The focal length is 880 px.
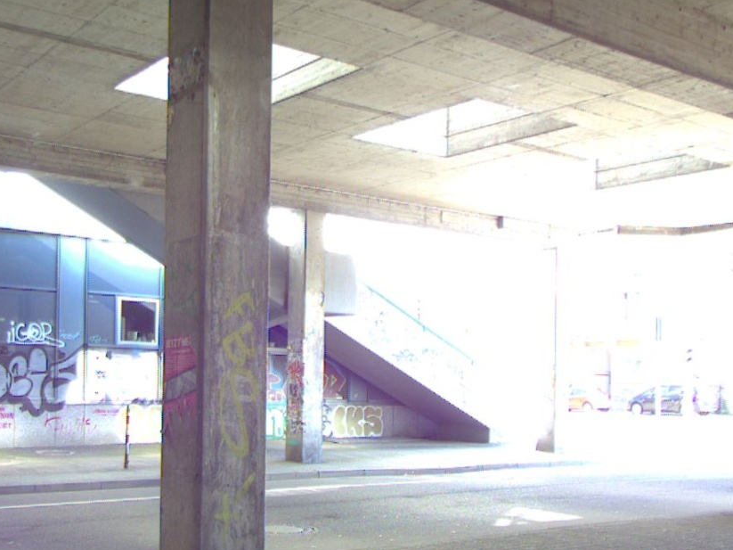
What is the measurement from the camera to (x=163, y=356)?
17.5 feet

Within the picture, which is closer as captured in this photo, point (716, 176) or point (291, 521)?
point (291, 521)

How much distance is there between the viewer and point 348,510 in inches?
383

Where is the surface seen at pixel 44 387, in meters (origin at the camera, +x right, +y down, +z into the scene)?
(-6.22, 2.04, 16.20)

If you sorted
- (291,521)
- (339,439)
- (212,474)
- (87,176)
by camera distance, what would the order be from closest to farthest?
1. (212,474)
2. (291,521)
3. (87,176)
4. (339,439)

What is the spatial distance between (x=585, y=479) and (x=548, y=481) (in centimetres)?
80

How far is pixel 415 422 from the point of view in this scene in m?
22.9

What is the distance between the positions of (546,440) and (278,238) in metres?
8.11

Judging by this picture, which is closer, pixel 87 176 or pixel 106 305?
pixel 87 176

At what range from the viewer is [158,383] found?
5331mm

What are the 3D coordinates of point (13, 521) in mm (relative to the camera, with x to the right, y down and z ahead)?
(-3501, 2353, 8153)

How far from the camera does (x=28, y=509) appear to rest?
29.3ft

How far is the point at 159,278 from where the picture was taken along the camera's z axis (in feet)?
17.8

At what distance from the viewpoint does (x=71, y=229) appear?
16.8 meters

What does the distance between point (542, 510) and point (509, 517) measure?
2.59ft

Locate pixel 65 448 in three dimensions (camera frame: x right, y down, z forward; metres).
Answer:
(-5.52, 3.04, 15.34)

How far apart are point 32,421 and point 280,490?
717 centimetres

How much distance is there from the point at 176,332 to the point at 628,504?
7.33 meters

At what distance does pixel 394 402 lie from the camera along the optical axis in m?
22.4

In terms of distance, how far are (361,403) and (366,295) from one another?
3.38 metres

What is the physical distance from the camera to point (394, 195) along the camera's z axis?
17731 millimetres

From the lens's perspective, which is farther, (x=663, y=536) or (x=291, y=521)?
(x=291, y=521)

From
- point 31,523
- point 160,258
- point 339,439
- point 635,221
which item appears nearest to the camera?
point 160,258
